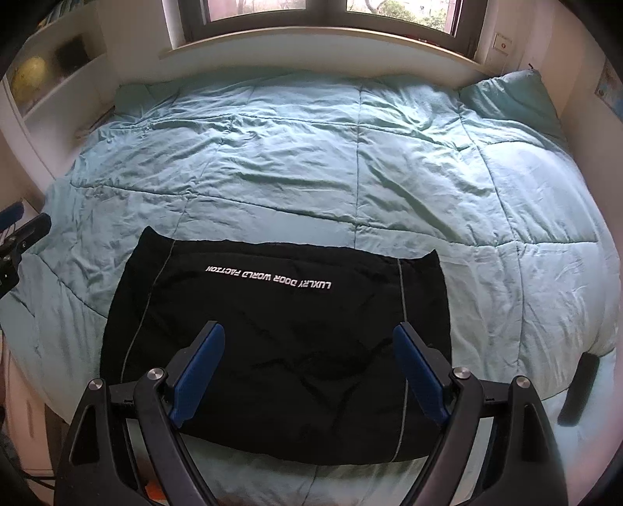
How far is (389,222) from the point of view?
43.7 centimetres

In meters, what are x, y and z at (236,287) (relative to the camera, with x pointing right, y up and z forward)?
(-0.094, -0.036, 0.287)

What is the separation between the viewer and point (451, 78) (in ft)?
1.96

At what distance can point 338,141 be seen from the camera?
0.54 meters

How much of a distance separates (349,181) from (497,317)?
403 millimetres

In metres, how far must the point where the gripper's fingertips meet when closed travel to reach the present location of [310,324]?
0.15

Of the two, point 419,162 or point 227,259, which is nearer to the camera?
point 227,259

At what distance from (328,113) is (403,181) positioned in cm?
31.0

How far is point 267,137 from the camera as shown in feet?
1.77

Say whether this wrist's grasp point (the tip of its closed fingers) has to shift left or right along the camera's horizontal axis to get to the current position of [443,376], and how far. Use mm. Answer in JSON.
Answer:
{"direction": "right", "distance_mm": 49}

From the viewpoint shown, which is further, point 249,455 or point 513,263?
point 513,263

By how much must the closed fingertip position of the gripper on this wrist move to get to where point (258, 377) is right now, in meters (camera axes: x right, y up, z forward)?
(-0.061, -0.097, 0.110)

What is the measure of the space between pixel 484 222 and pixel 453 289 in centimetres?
17.9

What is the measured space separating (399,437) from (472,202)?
0.48 m

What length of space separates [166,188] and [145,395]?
53.6 centimetres

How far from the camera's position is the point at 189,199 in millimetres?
453

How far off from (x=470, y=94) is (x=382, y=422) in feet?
3.19

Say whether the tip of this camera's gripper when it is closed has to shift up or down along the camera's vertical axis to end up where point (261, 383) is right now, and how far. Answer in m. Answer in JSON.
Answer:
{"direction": "down", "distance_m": 0.103}

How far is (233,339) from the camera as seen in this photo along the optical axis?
0.835ft

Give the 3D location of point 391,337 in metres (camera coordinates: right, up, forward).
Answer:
(0.097, -0.098, 0.272)

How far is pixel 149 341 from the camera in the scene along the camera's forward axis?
0.829 feet

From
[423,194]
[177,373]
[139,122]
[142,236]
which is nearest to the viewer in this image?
[177,373]

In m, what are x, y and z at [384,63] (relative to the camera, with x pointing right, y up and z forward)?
(0.267, 0.716, 0.630)

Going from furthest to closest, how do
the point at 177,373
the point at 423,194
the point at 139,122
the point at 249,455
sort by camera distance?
1. the point at 139,122
2. the point at 423,194
3. the point at 249,455
4. the point at 177,373

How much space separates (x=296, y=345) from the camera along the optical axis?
0.26m

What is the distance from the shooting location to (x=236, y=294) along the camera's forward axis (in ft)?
0.92
